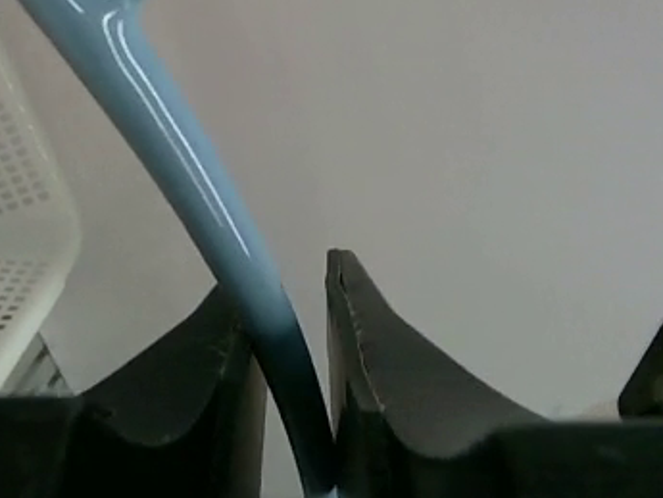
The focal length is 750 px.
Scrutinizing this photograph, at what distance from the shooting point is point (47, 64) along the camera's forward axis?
0.556 m

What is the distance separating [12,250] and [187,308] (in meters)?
0.157

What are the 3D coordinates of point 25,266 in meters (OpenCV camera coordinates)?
(-0.243, 0.014, 0.587)

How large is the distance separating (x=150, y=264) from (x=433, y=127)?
27.4 cm

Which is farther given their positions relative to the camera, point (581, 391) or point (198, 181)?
point (581, 391)

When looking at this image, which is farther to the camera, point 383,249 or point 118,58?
point 383,249

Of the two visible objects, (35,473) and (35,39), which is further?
(35,39)

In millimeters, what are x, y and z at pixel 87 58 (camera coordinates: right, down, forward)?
(-23, -18, 69)

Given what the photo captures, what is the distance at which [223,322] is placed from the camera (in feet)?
0.338

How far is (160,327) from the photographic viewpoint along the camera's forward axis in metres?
0.688

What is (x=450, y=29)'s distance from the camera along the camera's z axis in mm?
496

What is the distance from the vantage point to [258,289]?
9.7cm

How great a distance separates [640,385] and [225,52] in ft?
1.311

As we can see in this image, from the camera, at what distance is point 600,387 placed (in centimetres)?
64.7

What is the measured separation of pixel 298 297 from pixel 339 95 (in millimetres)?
188

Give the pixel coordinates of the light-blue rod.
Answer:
(118, 31)

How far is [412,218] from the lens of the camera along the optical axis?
22.93 inches

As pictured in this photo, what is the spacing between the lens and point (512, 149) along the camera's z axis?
1.766 feet
